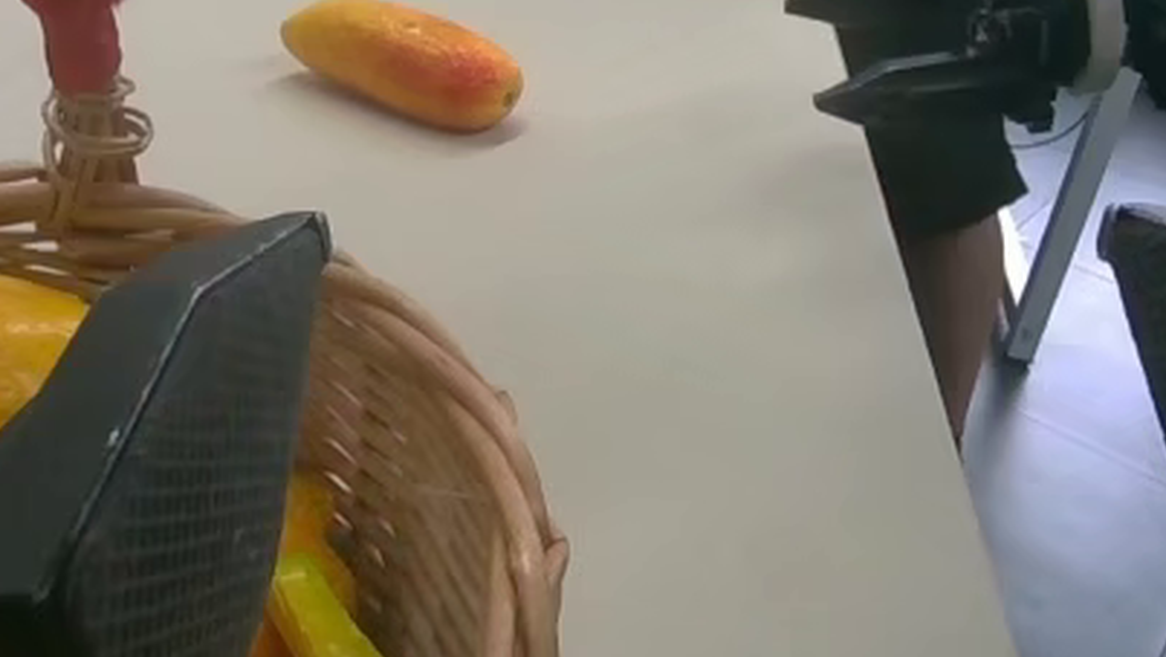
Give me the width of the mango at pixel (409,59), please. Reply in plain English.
Something like 0.043 meters.
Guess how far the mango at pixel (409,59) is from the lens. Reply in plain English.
Depth: 0.490 meters.
